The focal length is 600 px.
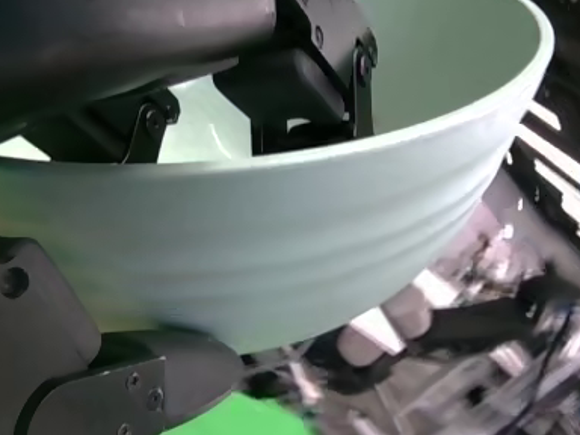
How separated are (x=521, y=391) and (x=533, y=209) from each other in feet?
11.421

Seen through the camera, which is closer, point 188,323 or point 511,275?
point 188,323

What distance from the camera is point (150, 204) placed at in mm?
119

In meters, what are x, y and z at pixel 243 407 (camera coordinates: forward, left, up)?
(0.719, 0.056, -0.228)

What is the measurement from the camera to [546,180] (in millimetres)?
5544

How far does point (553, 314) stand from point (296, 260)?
1.958 m

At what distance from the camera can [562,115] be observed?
5625 millimetres

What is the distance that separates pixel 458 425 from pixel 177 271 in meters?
2.666

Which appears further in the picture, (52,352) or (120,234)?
(120,234)

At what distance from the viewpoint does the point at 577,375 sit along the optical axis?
2.467 metres

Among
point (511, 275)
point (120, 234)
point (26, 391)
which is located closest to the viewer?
point (26, 391)

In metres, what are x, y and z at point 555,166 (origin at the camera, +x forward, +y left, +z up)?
(5.557, -2.510, 0.481)

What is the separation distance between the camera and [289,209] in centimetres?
12.4

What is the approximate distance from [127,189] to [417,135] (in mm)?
63

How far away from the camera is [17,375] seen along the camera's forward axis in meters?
0.095

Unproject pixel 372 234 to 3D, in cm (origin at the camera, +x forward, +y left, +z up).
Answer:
(13.5, -1.9, -0.4)

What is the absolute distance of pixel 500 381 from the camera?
2576 millimetres

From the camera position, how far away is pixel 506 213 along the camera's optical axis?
5655 mm

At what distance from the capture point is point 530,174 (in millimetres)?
5601

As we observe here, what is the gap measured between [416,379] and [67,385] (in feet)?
11.366

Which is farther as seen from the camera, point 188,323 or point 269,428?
point 269,428

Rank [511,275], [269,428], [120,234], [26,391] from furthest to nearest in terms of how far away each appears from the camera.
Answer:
[511,275]
[269,428]
[120,234]
[26,391]

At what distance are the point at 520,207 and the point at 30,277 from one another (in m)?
5.944
